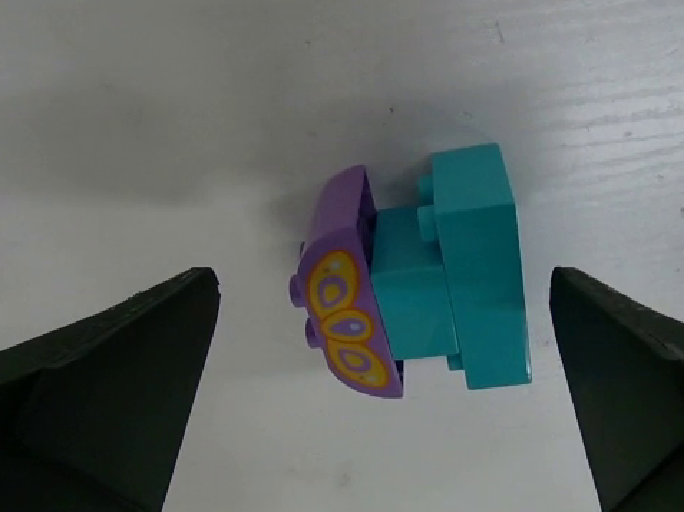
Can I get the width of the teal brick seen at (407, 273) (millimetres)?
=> That'd be about 18 millimetres.
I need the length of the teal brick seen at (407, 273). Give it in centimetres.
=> About 4.1 centimetres, I think.
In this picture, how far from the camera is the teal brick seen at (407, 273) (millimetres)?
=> 138 millimetres from the camera.
